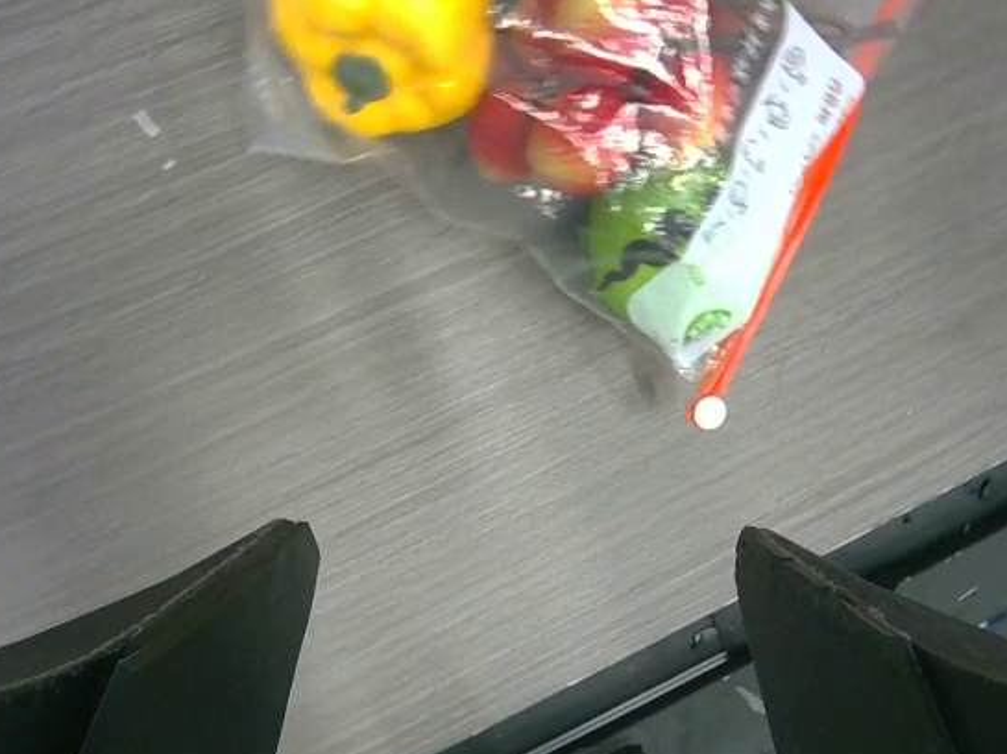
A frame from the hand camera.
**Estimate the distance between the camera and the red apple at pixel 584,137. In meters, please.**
0.263 m.

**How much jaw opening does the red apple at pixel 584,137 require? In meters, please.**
0.037 m.

